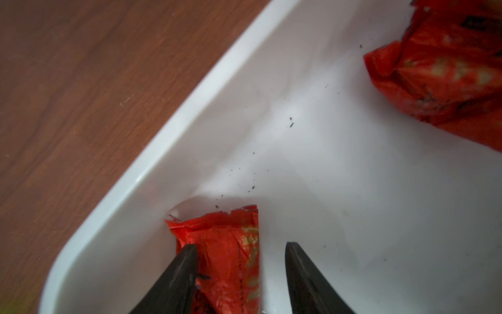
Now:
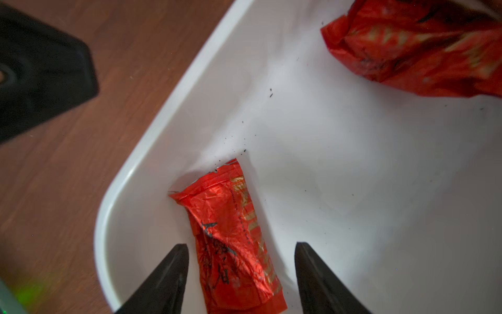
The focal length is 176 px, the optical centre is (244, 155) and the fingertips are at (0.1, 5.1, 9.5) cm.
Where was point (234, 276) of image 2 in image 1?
out of view
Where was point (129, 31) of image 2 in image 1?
[124, 54]
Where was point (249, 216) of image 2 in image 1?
[253, 282]
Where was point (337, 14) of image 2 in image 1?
[385, 39]
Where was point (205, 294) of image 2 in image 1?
out of view
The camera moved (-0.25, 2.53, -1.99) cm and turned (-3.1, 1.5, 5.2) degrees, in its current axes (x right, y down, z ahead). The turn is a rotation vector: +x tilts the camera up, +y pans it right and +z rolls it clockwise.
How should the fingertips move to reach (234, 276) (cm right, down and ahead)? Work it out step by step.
In image 1: out of view, so can't triangulate
Depth ≈ 11.7 cm
Right of the camera ≈ -0.6 cm
Down from the camera ≈ 7.5 cm
From the fingertips = (right, down, depth) - fingertips = (-0.6, 7.5, 11.7) - (0.1, 5.1, 9.5) = (-0.7, 2.4, 2.2) cm
Between the fingers? no
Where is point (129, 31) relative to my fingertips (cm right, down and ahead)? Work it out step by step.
In image 1: (124, 54)
Lens distortion: small
With the camera's turn undone = (124, 54) rotated by (3.1, -1.5, -5.2) degrees = (103, 51)
Parallax in x = 103 - 129 = -26 px
Pixels from centre = 103 - 244 = -141 px
Depth = (focal length * move right - pixels from centre * move ahead) / parallax = (176 * (-0.25) - (-141) * (-1.99)) / (-26) = (-44 - 280.59) / (-26) = -324.59 / (-26) = 12.5 cm
Right of the camera ≈ -8.1 cm
Down from the camera ≈ -8.2 cm
From the fingertips = (right, down, depth) - fingertips = (-8.1, -8.2, 12.5) - (0.1, 5.1, 9.5) = (-8.2, -13.3, 3.0) cm
Between the fingers? no
